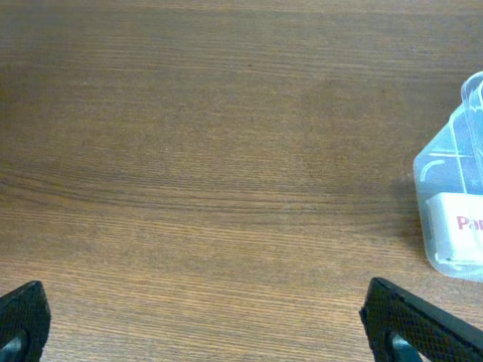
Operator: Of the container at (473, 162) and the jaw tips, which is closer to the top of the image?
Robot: The container at (473, 162).
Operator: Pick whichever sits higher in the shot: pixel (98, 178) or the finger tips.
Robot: Pixel (98, 178).
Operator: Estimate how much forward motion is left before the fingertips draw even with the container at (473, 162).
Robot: 14.2 cm.
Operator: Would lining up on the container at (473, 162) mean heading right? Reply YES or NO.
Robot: YES.
